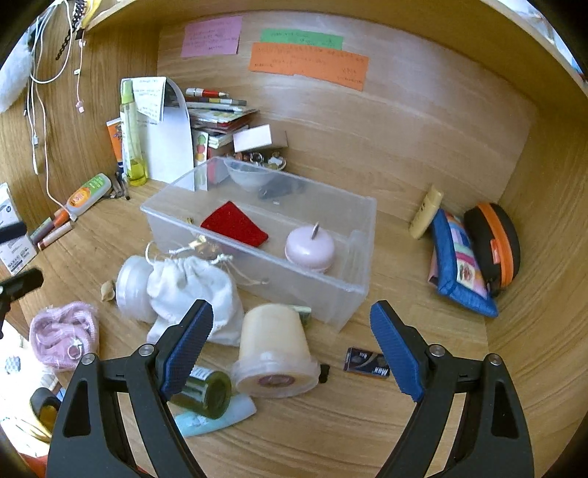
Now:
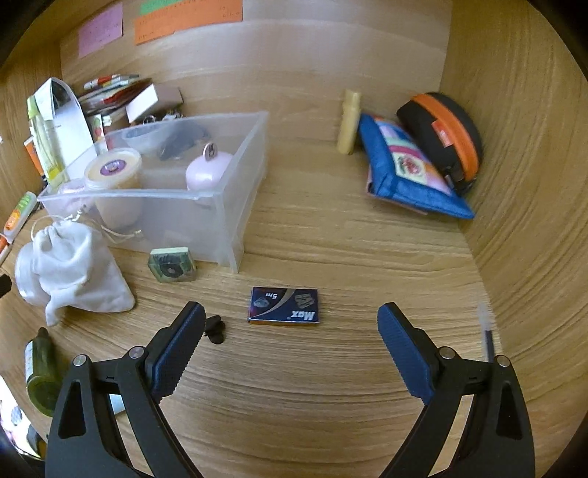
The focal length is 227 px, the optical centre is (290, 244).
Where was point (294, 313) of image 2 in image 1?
[376, 369]
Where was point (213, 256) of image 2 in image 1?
[324, 318]
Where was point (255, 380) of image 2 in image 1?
[343, 409]
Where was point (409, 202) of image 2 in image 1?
[458, 301]
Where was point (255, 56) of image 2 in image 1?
[365, 129]
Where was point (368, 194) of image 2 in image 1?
[428, 283]
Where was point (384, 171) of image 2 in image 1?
[449, 276]
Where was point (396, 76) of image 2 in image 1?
[471, 179]
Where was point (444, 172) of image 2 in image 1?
[487, 281]
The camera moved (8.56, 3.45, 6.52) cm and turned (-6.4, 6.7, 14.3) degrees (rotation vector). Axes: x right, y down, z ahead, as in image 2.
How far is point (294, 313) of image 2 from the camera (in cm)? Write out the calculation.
Same point in image 1: (376, 369)
Lens distortion: too large to triangulate
Estimated depth ≈ 14.9 cm
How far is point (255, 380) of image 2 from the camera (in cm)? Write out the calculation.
Same point in image 1: (343, 409)
Lens distortion: too large to triangulate
Estimated depth ≈ 12.3 cm
